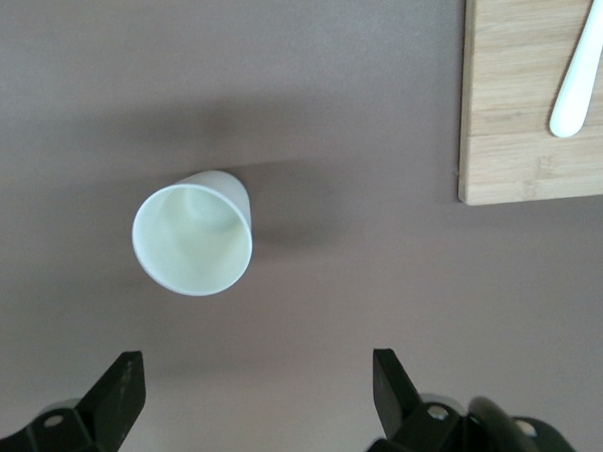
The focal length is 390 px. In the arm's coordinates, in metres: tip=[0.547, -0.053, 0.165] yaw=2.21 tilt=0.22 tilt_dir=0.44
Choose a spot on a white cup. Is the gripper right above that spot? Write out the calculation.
White cup: at (191, 228)
Spot straight below the gripper: (277, 220)
Error right in the image ~ -0.067 m
Error up in the image ~ 0.000 m
Image right, in the arm's axes = (cos(yaw), sin(yaw)) = (cos(2.21), sin(2.21)) = (-0.597, 0.803)
Image up, in the arm's axes = (-sin(yaw), cos(yaw)) = (-0.803, -0.597)
Move = error right * image right + error up * image up = -0.067 * (-0.597, 0.803) + 0.000 * (-0.803, -0.597) = (0.040, -0.054) m
Goal = tip + move = (0.547, -0.053) + (0.040, -0.054) = (0.587, -0.107) m
Distance to move = sqrt(0.040**2 + (-0.054)**2) = 0.067 m
Lined up (within 0.02 m)? 0.067 >= 0.02, so no
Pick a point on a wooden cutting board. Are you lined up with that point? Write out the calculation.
Wooden cutting board: at (526, 16)
Spot straight below the gripper: (277, 220)
Error right in the image ~ 0.169 m
Error up in the image ~ 0.151 m
Image right, in the arm's axes = (cos(yaw), sin(yaw)) = (cos(2.21), sin(2.21)) = (-0.597, 0.803)
Image up, in the arm's axes = (-sin(yaw), cos(yaw)) = (-0.803, -0.597)
Move = error right * image right + error up * image up = 0.169 * (-0.597, 0.803) + 0.151 * (-0.803, -0.597) = (-0.222, 0.046) m
Goal = tip + move = (0.547, -0.053) + (-0.222, 0.046) = (0.325, -0.007) m
Distance to move = sqrt((-0.222)**2 + 0.046**2) = 0.227 m
Lined up (within 0.02 m)? 0.227 >= 0.02, so no
